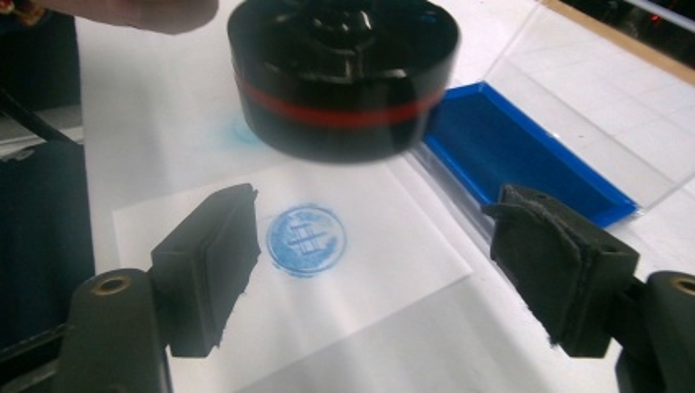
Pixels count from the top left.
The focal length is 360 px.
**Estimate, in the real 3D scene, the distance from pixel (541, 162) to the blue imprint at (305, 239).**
14.8cm

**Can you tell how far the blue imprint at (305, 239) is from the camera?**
17.8cm

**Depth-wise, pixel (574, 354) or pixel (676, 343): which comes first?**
Pixel (676, 343)

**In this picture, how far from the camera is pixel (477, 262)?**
18.0cm

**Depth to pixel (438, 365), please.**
14.5cm

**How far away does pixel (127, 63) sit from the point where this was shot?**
26.2cm

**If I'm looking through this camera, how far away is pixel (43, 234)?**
20.4cm

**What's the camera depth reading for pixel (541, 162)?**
21.4cm

